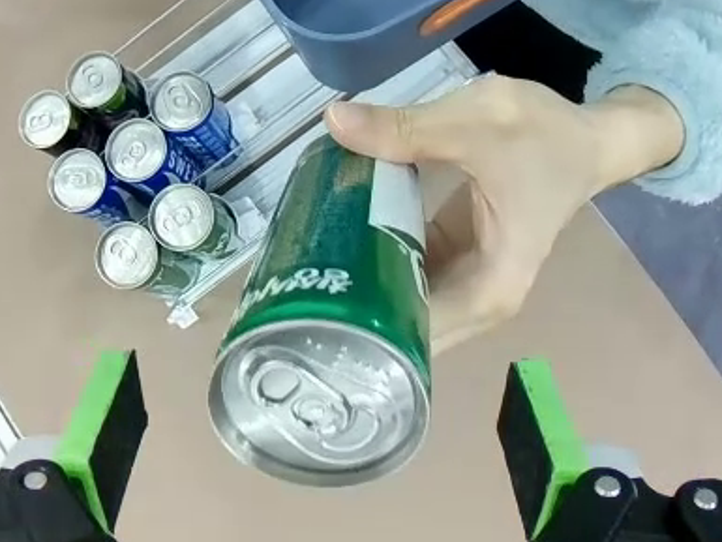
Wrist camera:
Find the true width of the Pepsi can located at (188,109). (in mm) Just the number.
46

